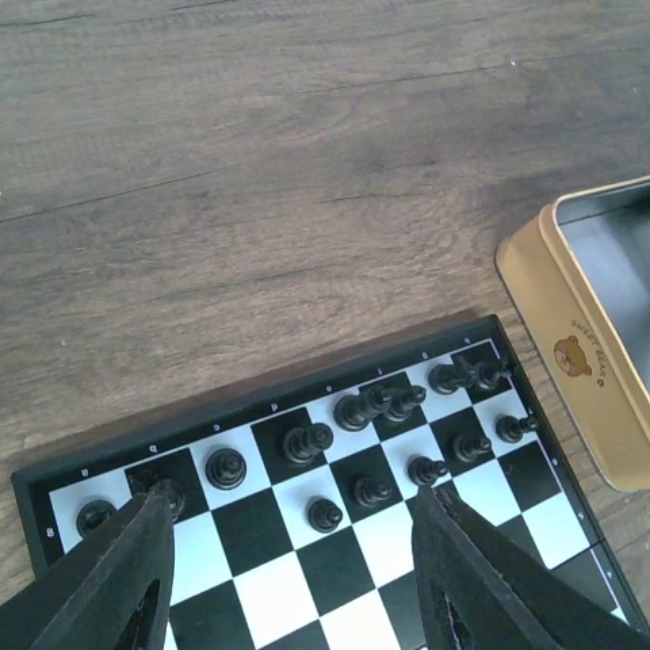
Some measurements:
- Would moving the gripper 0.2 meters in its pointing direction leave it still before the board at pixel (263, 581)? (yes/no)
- no
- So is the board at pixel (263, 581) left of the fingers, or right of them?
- left
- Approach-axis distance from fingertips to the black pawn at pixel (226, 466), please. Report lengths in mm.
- 127 millimeters
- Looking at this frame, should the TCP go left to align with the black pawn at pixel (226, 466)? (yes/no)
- yes
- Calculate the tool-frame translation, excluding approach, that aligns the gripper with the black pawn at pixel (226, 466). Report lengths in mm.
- 31 millimeters to the left, 92 millimeters down
